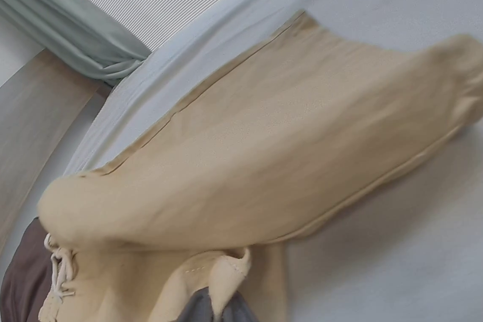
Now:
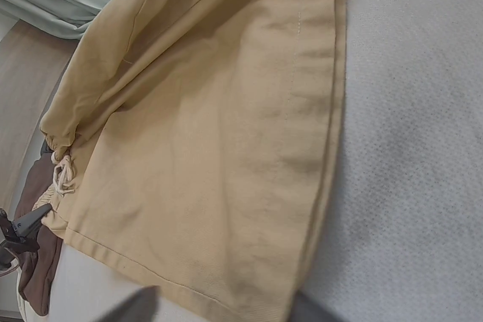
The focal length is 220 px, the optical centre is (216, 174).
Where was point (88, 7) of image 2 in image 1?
[117, 48]
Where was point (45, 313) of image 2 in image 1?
out of view
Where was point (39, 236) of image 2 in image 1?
out of view
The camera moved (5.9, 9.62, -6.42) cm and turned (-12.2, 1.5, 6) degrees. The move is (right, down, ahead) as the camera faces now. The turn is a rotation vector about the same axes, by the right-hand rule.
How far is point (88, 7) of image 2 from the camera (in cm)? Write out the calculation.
Match in image 1: (117, 48)
Lens distortion: too large to triangulate
Depth ≈ 88.5 cm
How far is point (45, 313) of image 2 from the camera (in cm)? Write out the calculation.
Match in image 1: out of view, so can't triangulate
Depth ≈ 27.9 cm
